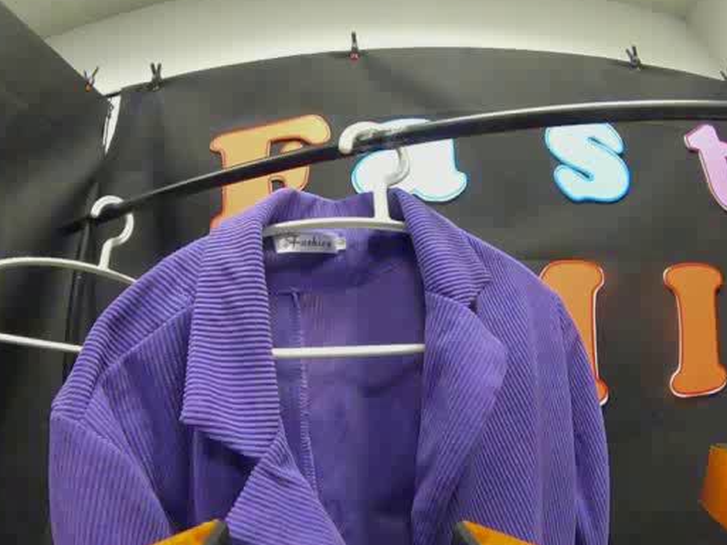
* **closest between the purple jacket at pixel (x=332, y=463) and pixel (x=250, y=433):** pixel (x=250, y=433)
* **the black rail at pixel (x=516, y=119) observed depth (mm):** 304
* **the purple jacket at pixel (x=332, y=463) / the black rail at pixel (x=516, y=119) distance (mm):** 305
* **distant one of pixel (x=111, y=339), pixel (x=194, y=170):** pixel (x=194, y=170)
